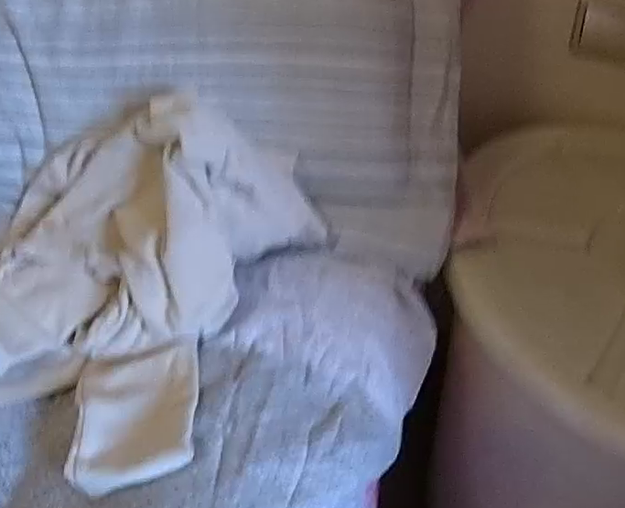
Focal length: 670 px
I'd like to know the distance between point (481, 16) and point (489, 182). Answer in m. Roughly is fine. 0.24 m
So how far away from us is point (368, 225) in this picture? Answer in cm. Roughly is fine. 63 cm
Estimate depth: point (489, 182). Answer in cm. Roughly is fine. 76 cm
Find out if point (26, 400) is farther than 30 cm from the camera Yes
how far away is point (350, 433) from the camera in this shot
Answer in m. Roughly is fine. 0.52 m
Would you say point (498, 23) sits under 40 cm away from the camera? No
